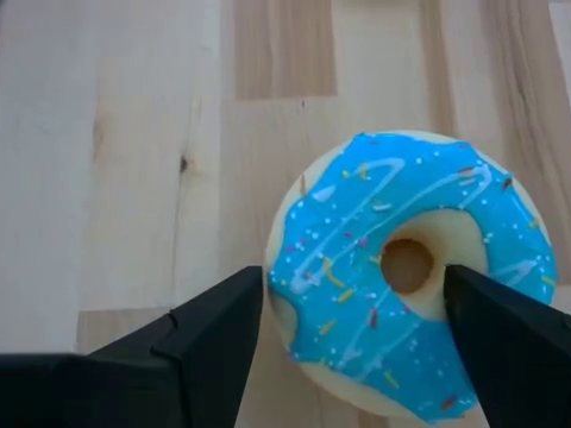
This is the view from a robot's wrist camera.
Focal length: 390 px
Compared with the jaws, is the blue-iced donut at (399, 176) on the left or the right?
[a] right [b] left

a

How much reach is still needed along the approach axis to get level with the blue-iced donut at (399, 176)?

0.009 m

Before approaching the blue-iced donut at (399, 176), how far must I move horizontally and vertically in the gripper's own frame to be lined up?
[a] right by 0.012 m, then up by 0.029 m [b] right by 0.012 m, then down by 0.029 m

a

